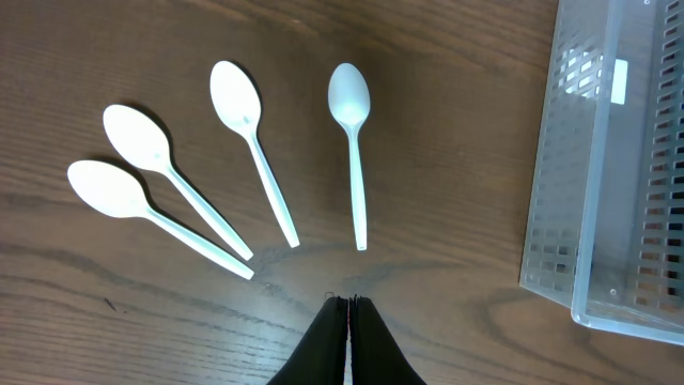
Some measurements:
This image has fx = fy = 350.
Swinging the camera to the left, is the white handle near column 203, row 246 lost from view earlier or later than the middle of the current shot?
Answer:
later
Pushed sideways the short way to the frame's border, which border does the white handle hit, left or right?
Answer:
left
